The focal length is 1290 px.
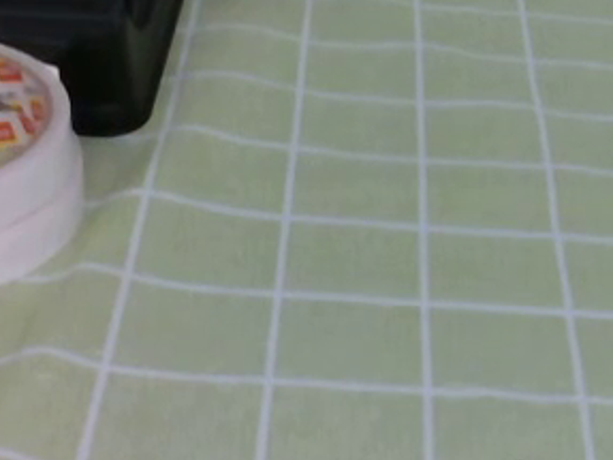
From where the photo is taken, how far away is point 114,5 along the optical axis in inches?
19.40

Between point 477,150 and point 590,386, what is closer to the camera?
point 590,386

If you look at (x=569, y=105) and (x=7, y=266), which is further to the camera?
(x=569, y=105)

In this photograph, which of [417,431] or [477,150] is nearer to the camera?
[417,431]

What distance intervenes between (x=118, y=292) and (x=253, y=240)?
0.172ft

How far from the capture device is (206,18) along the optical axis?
0.573 m

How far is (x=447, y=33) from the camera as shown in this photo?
0.582 m

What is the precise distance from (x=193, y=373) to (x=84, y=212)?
0.086 m

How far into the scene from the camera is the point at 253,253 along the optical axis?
0.456 m

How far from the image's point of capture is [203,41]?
1.836ft

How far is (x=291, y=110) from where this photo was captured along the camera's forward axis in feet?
1.724

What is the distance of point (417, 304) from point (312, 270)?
1.53 inches

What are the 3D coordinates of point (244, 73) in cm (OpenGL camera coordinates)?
(-2.5, 6.4, -54.3)

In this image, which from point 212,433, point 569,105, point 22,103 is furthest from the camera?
point 569,105

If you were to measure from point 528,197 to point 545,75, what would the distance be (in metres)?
0.090

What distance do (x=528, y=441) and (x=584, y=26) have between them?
0.863 ft

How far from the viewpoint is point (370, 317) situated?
0.435 meters

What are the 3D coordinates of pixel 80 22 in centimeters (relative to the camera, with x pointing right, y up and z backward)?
(-8.1, 7.5, -48.7)

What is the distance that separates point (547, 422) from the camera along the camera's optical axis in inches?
15.89

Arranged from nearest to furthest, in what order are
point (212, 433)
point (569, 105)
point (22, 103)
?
point (212, 433), point (22, 103), point (569, 105)

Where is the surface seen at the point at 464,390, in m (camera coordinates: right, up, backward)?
(0.051, -0.052, -0.412)

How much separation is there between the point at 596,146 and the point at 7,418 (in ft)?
0.851

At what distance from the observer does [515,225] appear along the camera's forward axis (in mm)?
478
